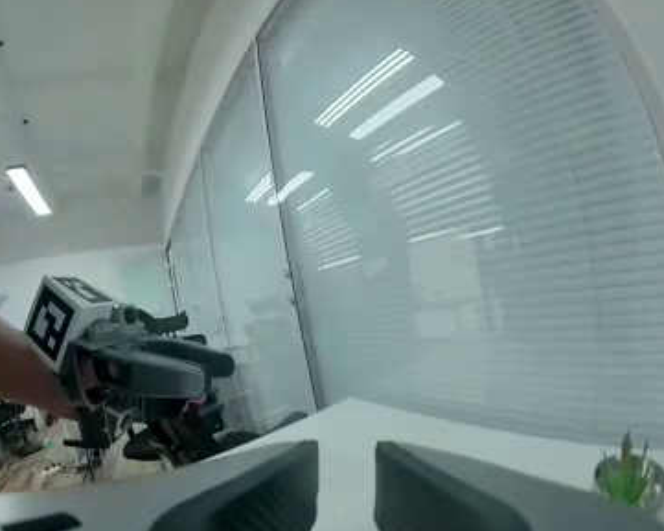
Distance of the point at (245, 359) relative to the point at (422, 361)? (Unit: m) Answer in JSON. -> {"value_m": 1.261}
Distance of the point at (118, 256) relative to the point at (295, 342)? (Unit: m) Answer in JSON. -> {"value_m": 4.522}
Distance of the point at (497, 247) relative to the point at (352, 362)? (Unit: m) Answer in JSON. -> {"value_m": 0.548}
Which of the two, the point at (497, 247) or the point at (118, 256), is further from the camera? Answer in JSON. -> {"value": "point at (118, 256)"}
